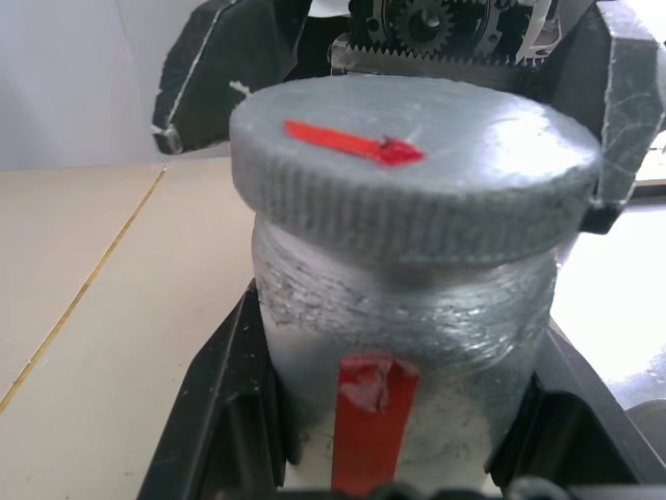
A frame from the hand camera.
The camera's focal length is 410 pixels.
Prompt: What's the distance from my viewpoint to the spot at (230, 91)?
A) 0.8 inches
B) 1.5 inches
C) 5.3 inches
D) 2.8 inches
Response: D

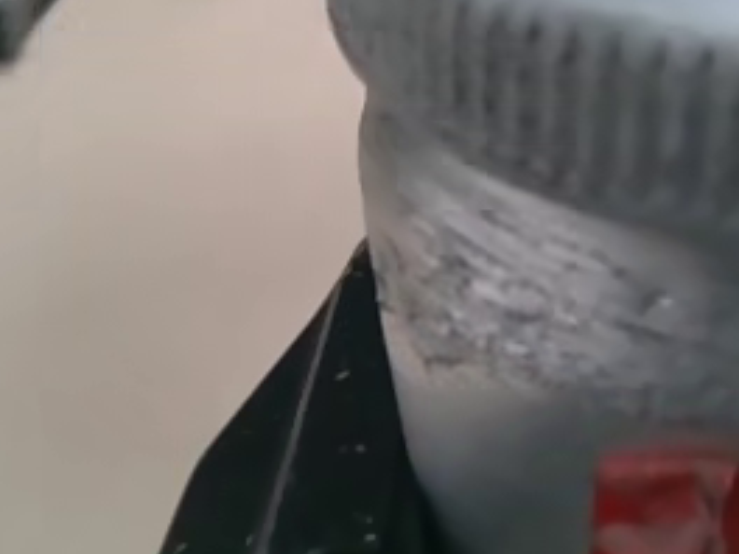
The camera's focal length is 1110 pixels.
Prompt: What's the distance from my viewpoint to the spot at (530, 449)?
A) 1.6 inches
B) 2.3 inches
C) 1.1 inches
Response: B

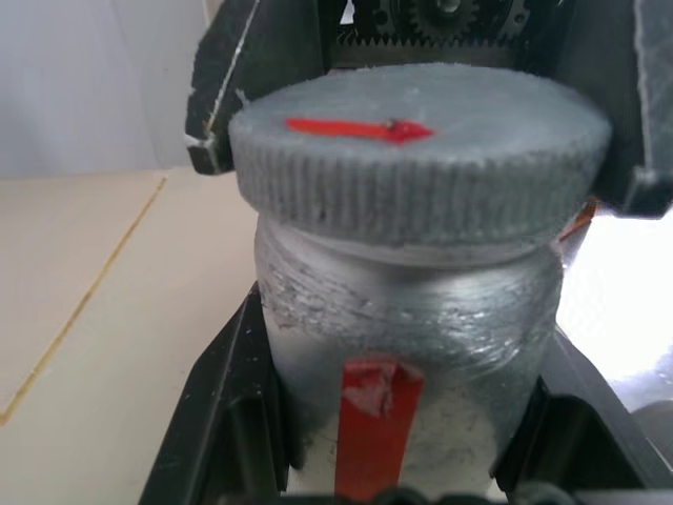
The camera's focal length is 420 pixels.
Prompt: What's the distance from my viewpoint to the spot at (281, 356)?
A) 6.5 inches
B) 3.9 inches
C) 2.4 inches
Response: C

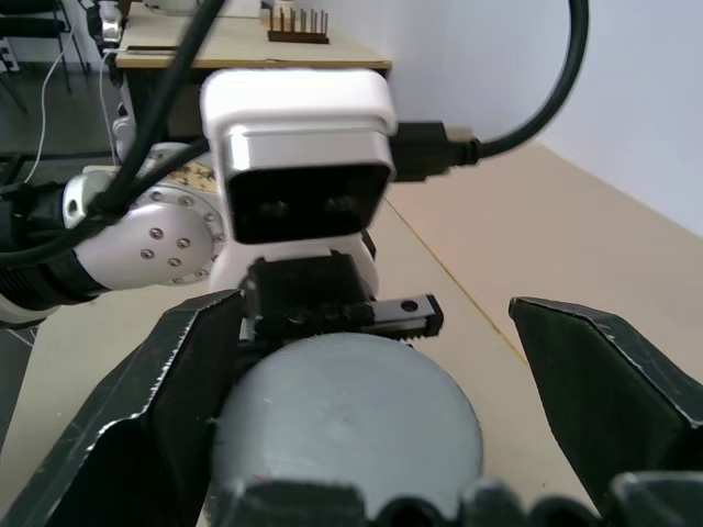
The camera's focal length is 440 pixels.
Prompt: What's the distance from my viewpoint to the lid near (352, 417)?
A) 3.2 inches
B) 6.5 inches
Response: A

